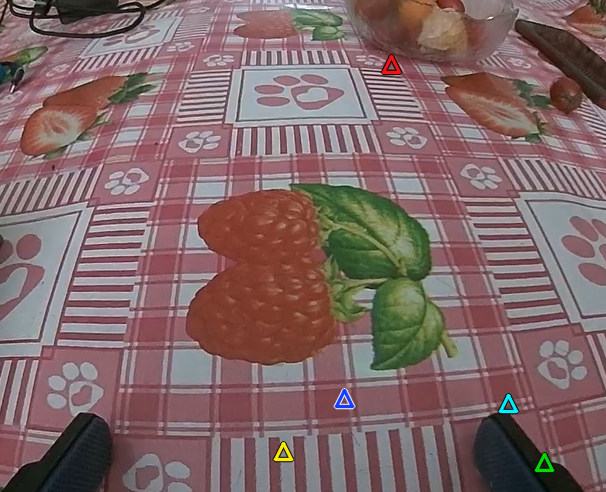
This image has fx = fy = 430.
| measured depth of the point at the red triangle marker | 10.3 inches. |
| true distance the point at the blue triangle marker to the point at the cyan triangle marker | 2.0 inches. |
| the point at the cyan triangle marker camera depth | 4.4 inches. |
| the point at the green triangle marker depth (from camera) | 2.9 inches. |
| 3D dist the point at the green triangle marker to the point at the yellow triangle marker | 2.6 inches. |
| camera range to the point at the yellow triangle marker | 4.1 inches. |
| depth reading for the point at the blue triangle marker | 4.5 inches. |
